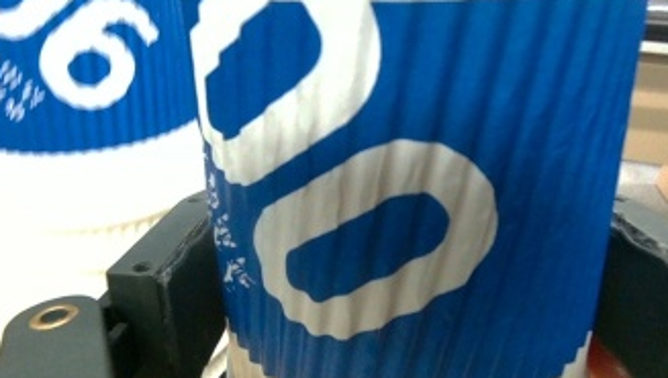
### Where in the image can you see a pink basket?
I don't see the pink basket anywhere in the frame.

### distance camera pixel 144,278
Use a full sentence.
The distance from the camera to pixel 144,278 is 2.6 inches.

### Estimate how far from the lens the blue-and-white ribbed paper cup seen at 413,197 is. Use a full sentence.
The estimated depth of the blue-and-white ribbed paper cup seen at 413,197 from the camera is 1.9 inches.

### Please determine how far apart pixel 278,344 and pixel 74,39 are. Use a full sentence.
The real-world distance between pixel 278,344 and pixel 74,39 is approximately 3.9 inches.

